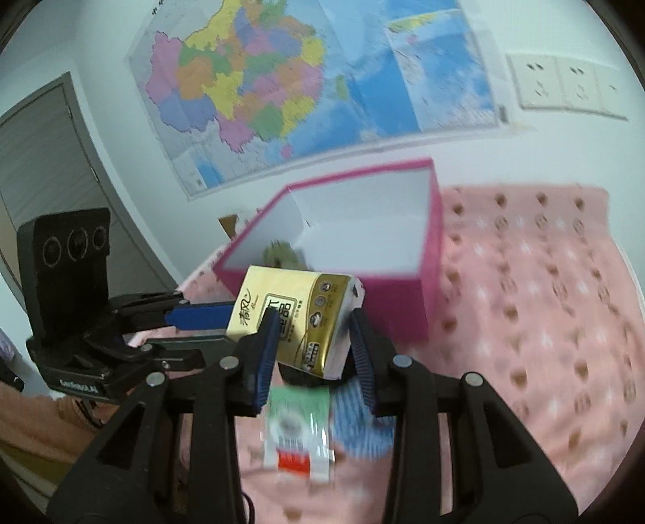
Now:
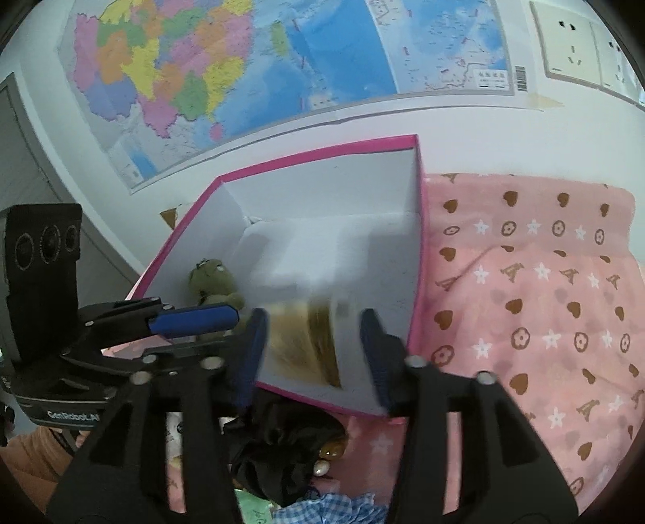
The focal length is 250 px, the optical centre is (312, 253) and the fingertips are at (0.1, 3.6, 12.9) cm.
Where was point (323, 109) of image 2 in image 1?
[369, 140]
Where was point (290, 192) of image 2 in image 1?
[342, 200]
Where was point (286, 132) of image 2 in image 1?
[341, 155]
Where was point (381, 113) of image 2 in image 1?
[409, 145]
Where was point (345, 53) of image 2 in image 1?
[385, 102]
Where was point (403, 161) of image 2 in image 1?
[423, 178]
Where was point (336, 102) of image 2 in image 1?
[378, 136]
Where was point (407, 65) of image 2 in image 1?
[426, 111]
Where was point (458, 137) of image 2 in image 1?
[461, 160]
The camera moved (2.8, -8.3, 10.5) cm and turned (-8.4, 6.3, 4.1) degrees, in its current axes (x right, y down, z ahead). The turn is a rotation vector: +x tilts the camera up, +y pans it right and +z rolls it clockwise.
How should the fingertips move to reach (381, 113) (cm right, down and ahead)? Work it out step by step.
Match in image 1: (409, 145)
Lens distortion: too large to triangulate
Estimated depth ≈ 24.0 cm
Right of the camera ≈ 7.7 cm
Down from the camera ≈ -15.7 cm
Offset = (right, down, depth) - fingertips = (7.7, -15.7, 24.0) - (0.1, 3.6, 12.9) = (7.6, -19.3, 11.1) cm
Between the fingers? no
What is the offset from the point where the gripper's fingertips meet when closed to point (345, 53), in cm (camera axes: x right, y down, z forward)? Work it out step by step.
Match in image 1: (385, 102)
Lens distortion: too large to triangulate
Estimated depth ≈ 19.5 cm
Right of the camera ≈ 3.4 cm
Down from the camera ≈ -20.7 cm
Offset = (right, down, depth) - fingertips = (3.4, -20.7, 19.5) - (0.1, 3.6, 12.9) = (3.3, -24.3, 6.6) cm
Between the fingers? no
